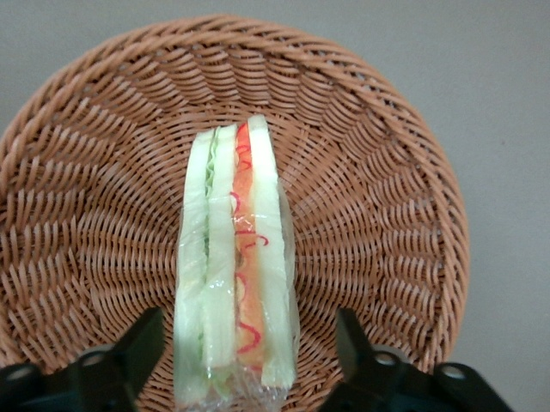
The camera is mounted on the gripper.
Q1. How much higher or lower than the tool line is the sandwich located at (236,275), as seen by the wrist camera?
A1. 1.1 in up

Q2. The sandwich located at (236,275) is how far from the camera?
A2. approx. 5.6 in

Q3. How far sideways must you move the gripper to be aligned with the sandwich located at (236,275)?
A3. 0.2 in to the left

